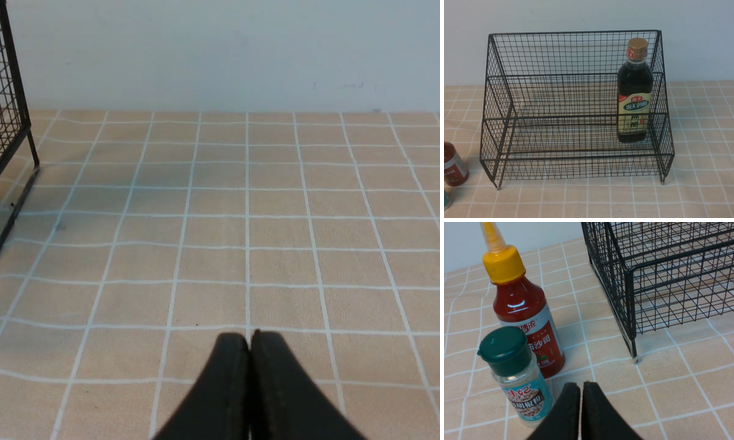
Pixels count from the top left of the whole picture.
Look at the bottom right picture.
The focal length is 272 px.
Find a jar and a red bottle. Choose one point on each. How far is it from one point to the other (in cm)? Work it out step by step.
Jar: at (518, 376), depth ≈ 20.9 cm
Red bottle: at (522, 310), depth ≈ 23.9 cm
Difference across the image ≈ 5.4 cm
Depth difference = 23.9 - 20.9 = 3.0 cm
Total distance = sqrt(difference across the image^2 + depth difference^2) = sqrt(5.4^2 + 3.0^2) = 6.2 cm
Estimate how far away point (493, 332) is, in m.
0.214
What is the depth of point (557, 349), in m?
0.290
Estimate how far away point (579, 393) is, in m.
0.103
